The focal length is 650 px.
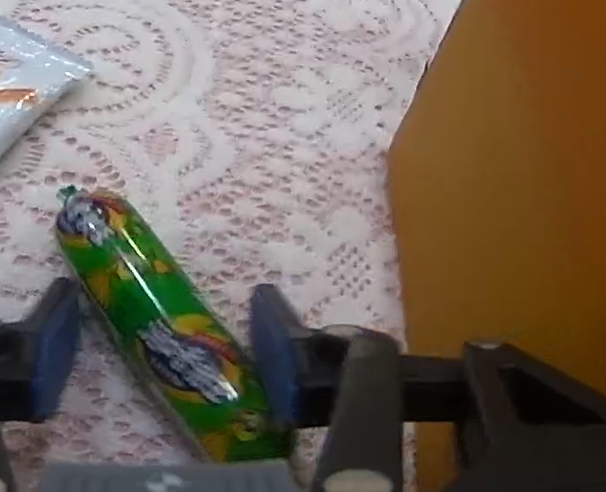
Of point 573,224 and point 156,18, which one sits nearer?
point 573,224

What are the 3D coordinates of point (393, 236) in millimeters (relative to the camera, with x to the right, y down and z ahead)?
(29, -3, 211)

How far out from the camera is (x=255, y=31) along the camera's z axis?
25.2 centimetres

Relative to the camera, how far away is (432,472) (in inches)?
5.48

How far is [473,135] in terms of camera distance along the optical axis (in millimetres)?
168

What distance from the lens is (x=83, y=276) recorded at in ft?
0.509

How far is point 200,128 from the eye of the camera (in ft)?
0.699

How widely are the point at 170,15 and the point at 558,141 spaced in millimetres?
168

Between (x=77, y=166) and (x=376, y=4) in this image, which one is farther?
(x=376, y=4)

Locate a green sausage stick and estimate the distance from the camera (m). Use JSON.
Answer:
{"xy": [151, 307], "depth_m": 0.148}

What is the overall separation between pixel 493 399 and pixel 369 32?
22.0cm

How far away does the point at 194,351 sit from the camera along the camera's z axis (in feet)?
0.476

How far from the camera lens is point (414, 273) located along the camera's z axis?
0.633 ft

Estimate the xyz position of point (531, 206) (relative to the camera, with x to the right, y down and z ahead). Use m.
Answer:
(0.050, -0.007, 0.138)

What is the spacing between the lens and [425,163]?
0.644ft

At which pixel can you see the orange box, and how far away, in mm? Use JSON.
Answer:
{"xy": [573, 211], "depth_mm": 124}

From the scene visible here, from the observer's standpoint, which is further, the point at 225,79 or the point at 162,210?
the point at 225,79

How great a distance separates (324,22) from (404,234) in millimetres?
112

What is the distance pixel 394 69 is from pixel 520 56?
11.9 cm
